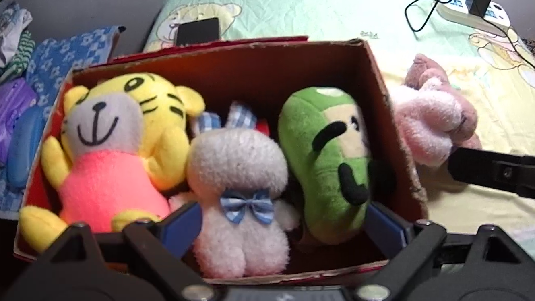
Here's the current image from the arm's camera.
1. What's farther from the viewpoint: the black phone @ 198,32 or the red cardboard box @ 217,55? Return JSON.
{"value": "black phone"}
2. how long the green plush @ 325,155 in real life
(Unit: millimetres) Return JSON.
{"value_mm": 124}
3. Can you estimate how wide the green plush @ 325,155 actually is in millimetres? Return JSON.
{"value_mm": 60}
4. depth from camera for the yellow tiger plush @ 117,138
(Unit: millimetres) Return JSON.
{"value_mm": 194}
5. What is the distance between the camera and the blue patterned cloth @ 64,58 in millimetres? Return JSON.
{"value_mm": 478}
6. Please tell me the depth of the green plush @ 325,155 as seen from the camera. (Unit: millimetres) Return JSON.
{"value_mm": 216}
7. Give the depth of the blue bow @ 250,204 relative to the camera. (Unit: millimetres) Return JSON.
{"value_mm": 207}
